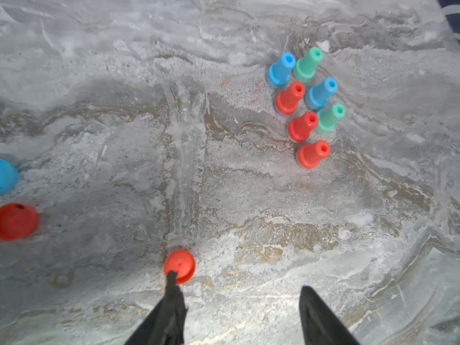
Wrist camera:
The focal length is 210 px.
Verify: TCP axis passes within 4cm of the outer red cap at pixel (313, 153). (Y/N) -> N
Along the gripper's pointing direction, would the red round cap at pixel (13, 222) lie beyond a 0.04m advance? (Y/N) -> Y
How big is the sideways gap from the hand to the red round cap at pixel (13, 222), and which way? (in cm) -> My estimate is 17cm left.
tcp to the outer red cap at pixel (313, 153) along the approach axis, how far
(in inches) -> 6in forward.
